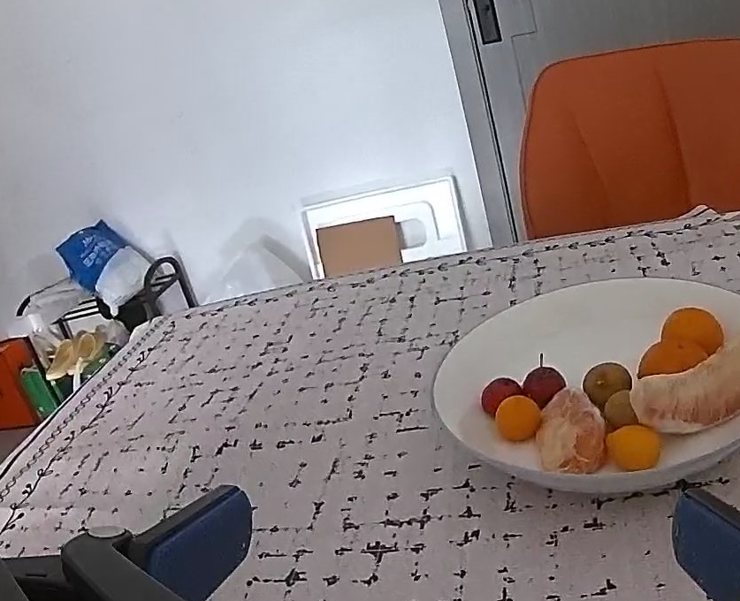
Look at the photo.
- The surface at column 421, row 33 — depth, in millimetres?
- 1717 millimetres
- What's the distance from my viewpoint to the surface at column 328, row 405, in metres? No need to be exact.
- 0.46 metres
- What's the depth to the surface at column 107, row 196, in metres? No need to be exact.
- 2.12 metres
